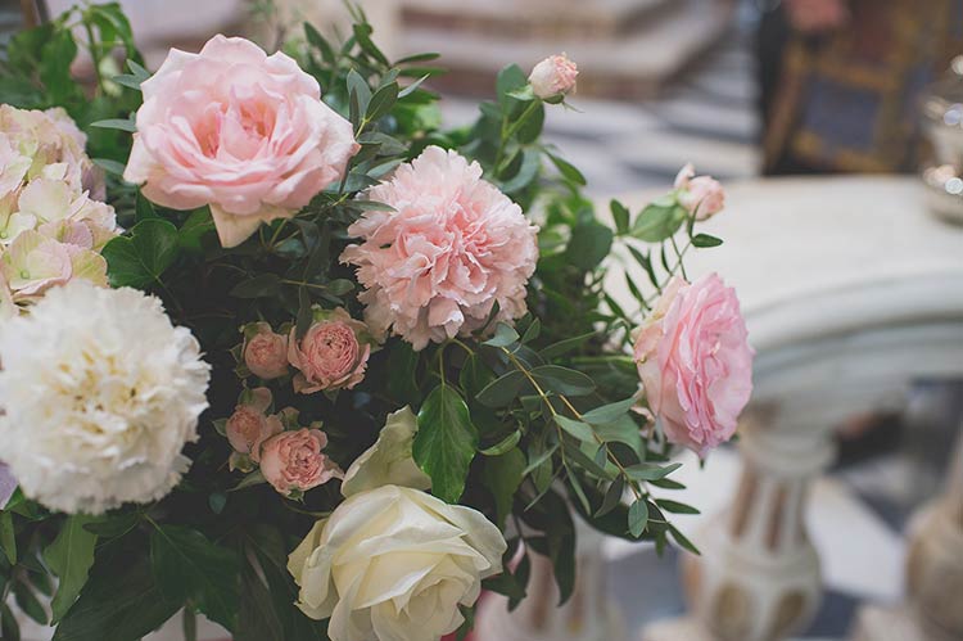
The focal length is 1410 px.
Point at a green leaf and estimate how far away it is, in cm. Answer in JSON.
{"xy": [446, 442], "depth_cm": 58.6}
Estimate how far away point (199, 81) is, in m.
0.552
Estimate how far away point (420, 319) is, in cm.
58.8
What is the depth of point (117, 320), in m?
0.506
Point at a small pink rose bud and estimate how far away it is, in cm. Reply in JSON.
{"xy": [329, 353], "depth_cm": 57.6}
